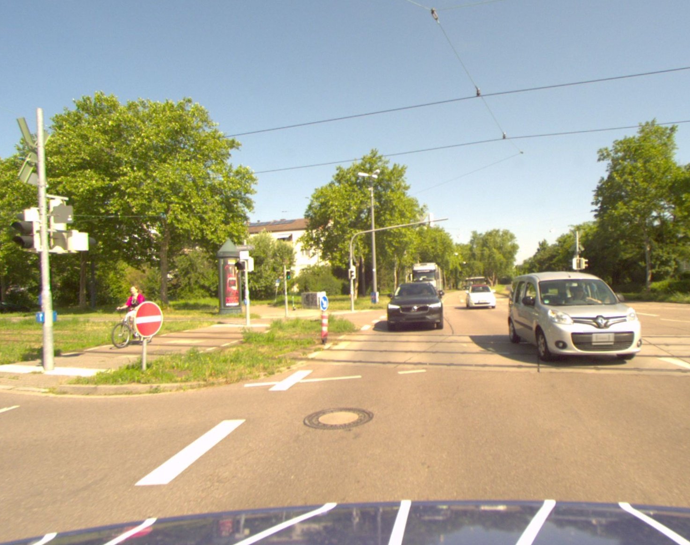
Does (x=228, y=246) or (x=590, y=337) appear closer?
(x=590, y=337)

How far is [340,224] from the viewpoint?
3744cm

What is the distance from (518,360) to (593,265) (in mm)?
44325

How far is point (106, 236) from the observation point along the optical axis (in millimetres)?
33708

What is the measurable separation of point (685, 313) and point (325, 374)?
16711mm

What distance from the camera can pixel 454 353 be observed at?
31.8 ft

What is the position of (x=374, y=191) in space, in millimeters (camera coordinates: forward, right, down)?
(38364, 2970, -7157)

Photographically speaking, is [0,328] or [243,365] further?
[0,328]

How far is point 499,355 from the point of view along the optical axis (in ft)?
29.3

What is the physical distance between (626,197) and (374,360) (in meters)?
35.8

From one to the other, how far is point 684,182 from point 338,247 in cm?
2810

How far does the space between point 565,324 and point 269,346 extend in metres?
7.83

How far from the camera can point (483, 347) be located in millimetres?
10275

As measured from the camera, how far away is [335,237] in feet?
127

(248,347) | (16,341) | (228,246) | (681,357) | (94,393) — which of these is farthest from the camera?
(228,246)

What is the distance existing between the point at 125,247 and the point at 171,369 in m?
35.9

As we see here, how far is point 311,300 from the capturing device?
1455 inches

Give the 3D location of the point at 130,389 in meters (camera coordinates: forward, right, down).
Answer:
(7.23, -3.30, 1.86)

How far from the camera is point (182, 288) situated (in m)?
57.6

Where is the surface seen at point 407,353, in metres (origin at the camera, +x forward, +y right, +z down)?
(10.01, 1.57, 1.95)

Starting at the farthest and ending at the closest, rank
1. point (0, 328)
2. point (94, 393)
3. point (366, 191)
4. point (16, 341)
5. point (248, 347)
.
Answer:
point (366, 191) > point (0, 328) > point (16, 341) > point (248, 347) > point (94, 393)

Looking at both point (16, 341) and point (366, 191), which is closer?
point (16, 341)

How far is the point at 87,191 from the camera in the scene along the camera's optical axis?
98.4 ft
